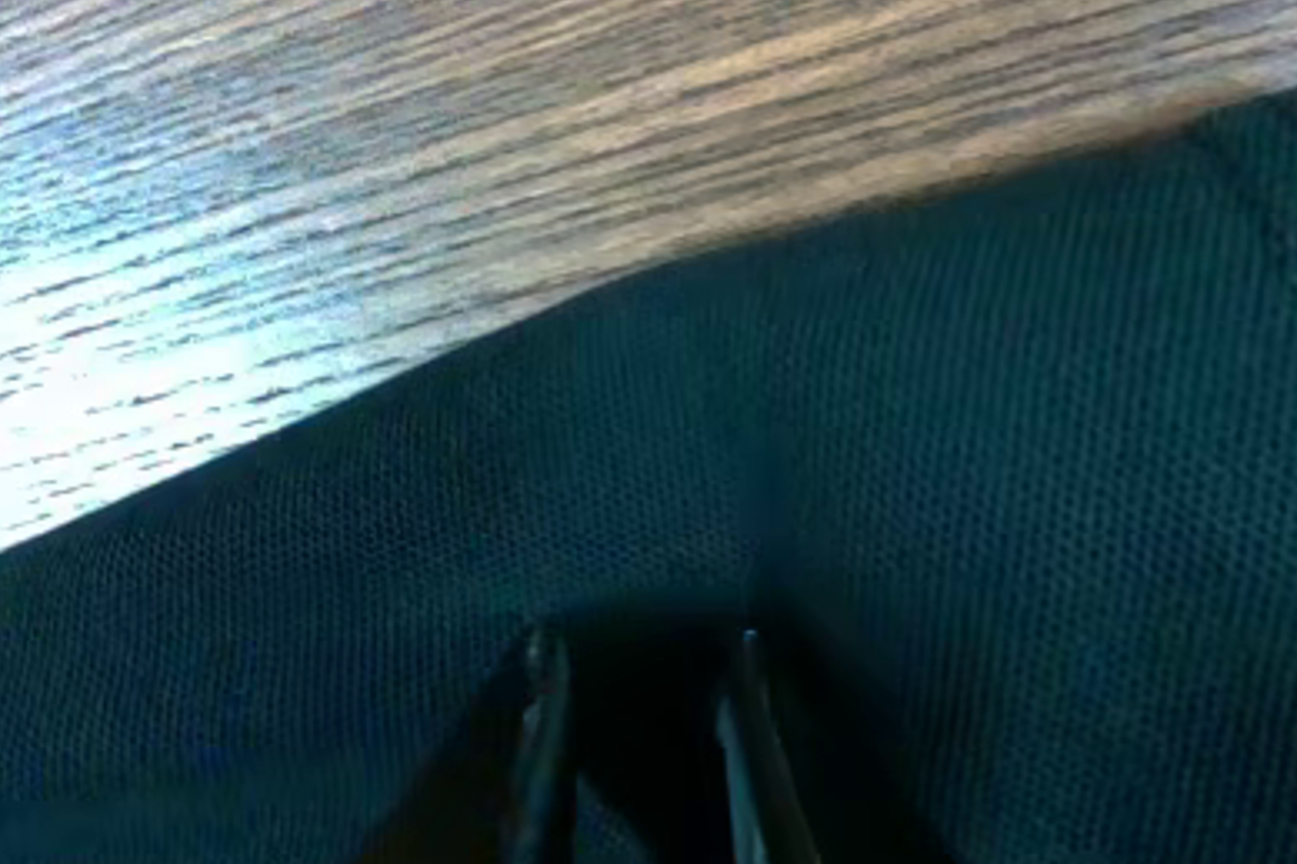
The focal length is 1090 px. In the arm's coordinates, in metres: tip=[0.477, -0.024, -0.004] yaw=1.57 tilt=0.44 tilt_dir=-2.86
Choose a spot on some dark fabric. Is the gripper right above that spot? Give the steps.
Dark fabric: at (1205, 442)
Going straight down, the gripper lands at: (670, 674)
Gap right in the image ≈ 0.041 m
Gap up in the image ≈ 0.023 m
Image right, in the arm's axes = (cos(yaw), sin(yaw)) = (cos(1.57), sin(1.57)) = (0.001, 1.000)
Image up, in the arm's axes = (-sin(yaw), cos(yaw)) = (-1.000, 0.001)
Move = gap right × image right + gap up × image up = 0.041 × (0.001, 1.000) + 0.023 × (-1.000, 0.001) = (-0.023, 0.041) m
Goal = tip + move = (0.477, -0.024) + (-0.023, 0.041) = (0.454, 0.017) m
Length of the move = √((-0.023)² + 0.041²) = 0.047 m
Lined up (within 0.02 m)? 0.047 ≥ 0.02, so no
